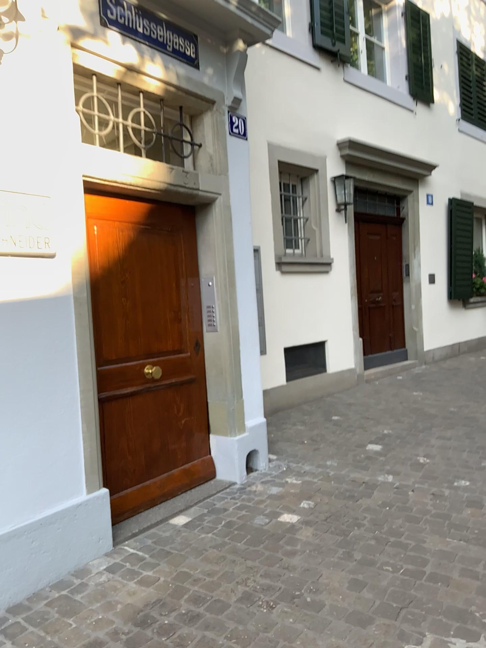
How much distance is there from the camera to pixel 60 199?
2.52 m

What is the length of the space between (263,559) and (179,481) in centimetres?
101

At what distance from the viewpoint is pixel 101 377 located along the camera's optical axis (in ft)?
9.78

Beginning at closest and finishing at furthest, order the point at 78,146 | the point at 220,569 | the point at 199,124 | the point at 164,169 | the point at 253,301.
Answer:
the point at 220,569
the point at 78,146
the point at 164,169
the point at 199,124
the point at 253,301

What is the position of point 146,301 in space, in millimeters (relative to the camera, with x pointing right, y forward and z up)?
(-569, 3238, 94)

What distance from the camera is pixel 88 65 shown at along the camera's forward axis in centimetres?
279

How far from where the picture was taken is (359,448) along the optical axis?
3.82 m

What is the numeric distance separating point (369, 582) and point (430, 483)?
111 cm

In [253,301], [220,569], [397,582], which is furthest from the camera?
[253,301]

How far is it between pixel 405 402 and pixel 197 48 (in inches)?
132

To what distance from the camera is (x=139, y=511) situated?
2.98 m

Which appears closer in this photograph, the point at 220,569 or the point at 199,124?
the point at 220,569

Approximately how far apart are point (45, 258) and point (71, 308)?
0.88 ft

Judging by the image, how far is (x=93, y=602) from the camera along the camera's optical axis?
2199 millimetres

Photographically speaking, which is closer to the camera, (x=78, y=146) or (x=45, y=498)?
(x=45, y=498)

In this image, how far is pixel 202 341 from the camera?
11.6 ft

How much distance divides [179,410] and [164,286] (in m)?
0.79

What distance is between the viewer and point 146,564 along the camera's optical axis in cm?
245

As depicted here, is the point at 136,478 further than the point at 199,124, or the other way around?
the point at 199,124

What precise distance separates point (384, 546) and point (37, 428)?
166 cm

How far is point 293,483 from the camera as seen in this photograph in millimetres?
3295

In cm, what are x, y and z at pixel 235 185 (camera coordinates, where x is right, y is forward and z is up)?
(-4, 348, 85)

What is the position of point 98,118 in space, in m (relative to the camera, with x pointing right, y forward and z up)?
(-0.96, 3.61, 1.32)
